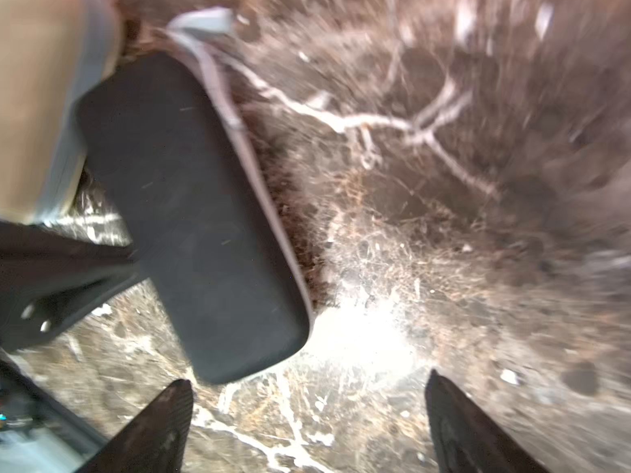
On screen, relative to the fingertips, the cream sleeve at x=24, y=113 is higher.
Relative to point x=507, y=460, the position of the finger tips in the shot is higher.
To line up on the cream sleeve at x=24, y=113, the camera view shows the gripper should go up.
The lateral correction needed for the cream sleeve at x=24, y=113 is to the left.
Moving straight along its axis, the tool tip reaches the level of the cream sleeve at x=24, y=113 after 13.9cm.
